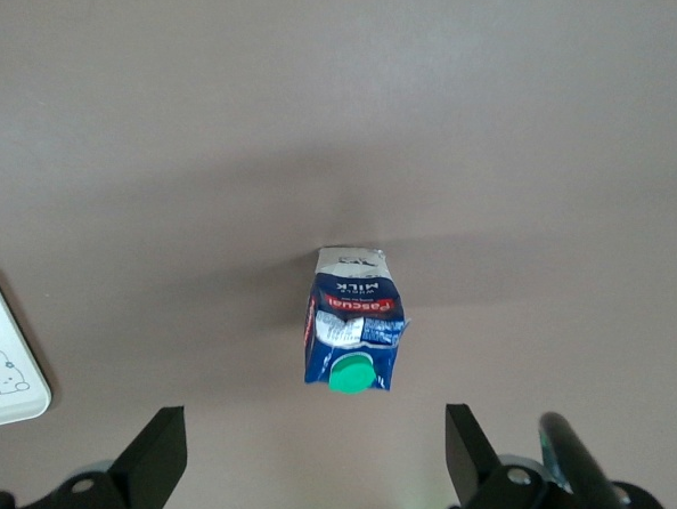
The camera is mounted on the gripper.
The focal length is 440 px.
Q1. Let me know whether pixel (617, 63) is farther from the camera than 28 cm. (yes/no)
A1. yes

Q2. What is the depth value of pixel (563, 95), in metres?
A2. 0.450 m

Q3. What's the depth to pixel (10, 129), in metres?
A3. 0.474 m

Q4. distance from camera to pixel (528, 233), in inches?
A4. 19.6 in

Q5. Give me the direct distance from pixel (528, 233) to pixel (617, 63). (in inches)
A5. 7.6 in

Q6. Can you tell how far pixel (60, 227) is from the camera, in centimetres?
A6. 50.8 cm

